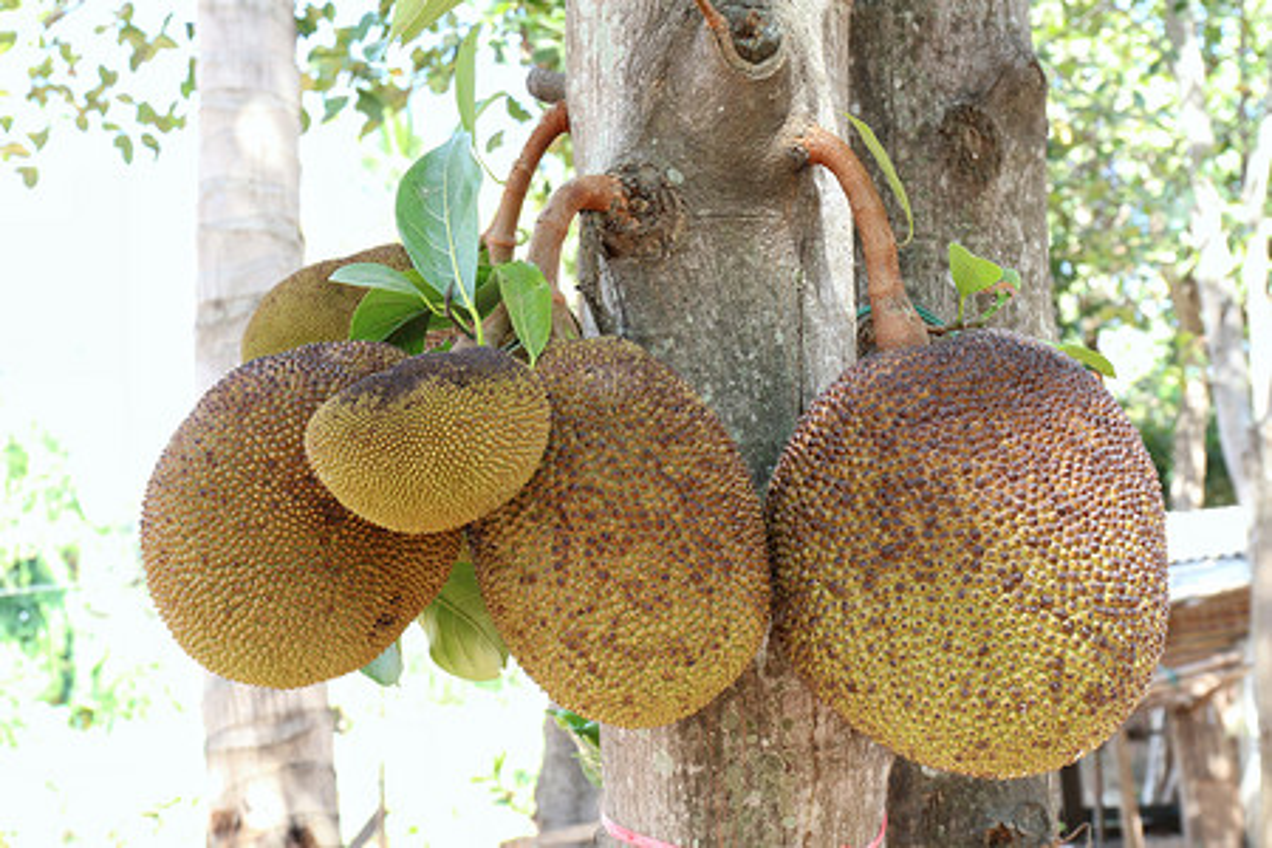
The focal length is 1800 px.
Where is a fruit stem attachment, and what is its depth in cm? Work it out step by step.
Position in the image: (874, 241)
Edges: (815, 125), (911, 346)
Size in the image = sqrt((911 - 815)**2 + (346 - 125)**2) = 241 px
Real size ~ 19.2 cm
Distance from the camera = focal length * real size / size in the image = 1800 * 19.2 / 241 = 143.4 cm
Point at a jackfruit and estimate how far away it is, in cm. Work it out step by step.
Position in the image: (970, 552)
Edges: (914, 349), (1033, 773)
Size in the image = sqrt((1033 - 914)**2 + (773 - 349)**2) = 440 px
Real size ~ 31.1 cm
Distance from the camera = focal length * real size / size in the image = 1800 * 31.1 / 440 = 127.2 cm
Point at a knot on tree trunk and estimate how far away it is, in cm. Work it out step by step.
Position in the image: (645, 213)
Edges: (628, 255), (660, 168)
Size in the image = sqrt((660 - 628)**2 + (255 - 168)**2) = 93 px
Real size ~ 7.2 cm
Distance from the camera = focal length * real size / size in the image = 1800 * 7.2 / 93 = 139.4 cm
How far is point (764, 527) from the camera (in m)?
1.297
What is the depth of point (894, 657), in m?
1.247
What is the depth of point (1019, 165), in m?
1.914
